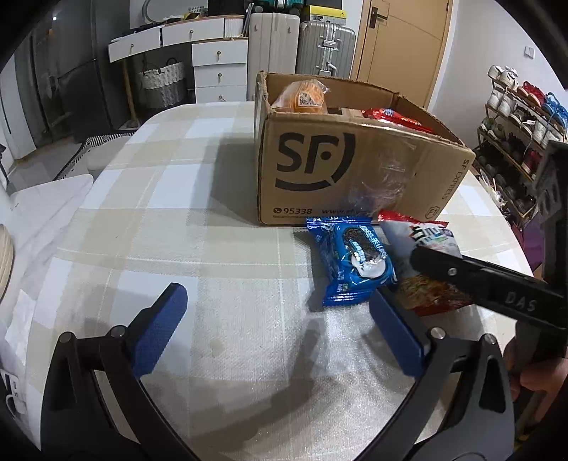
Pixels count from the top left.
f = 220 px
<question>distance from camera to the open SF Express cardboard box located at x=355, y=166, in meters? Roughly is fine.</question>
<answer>0.15 meters</answer>
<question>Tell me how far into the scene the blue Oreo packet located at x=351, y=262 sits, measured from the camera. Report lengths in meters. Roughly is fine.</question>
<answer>0.15 meters</answer>
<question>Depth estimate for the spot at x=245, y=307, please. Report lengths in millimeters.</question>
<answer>166 millimeters</answer>
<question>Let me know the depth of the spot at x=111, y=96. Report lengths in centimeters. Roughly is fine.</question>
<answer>109 centimeters</answer>
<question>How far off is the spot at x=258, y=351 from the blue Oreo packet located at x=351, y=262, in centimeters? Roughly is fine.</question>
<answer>10 centimeters</answer>
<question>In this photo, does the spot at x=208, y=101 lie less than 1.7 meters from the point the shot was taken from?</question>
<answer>yes</answer>
